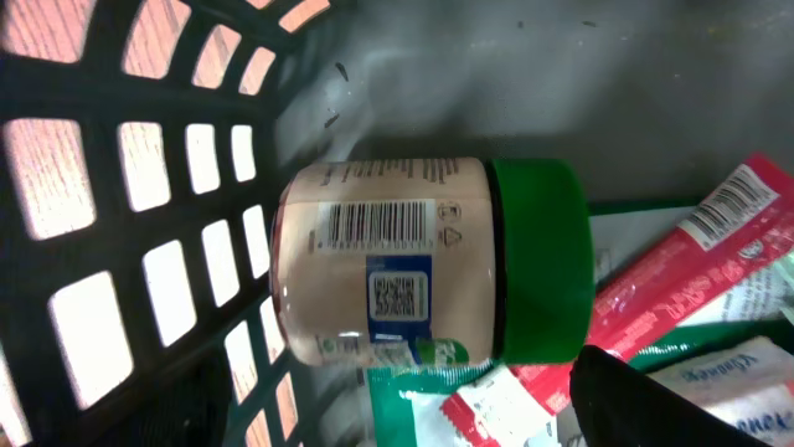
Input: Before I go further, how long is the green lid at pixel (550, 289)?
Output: 57 mm
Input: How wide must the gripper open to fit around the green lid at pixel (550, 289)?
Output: 22 mm
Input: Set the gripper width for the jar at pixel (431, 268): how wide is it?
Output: 83 mm
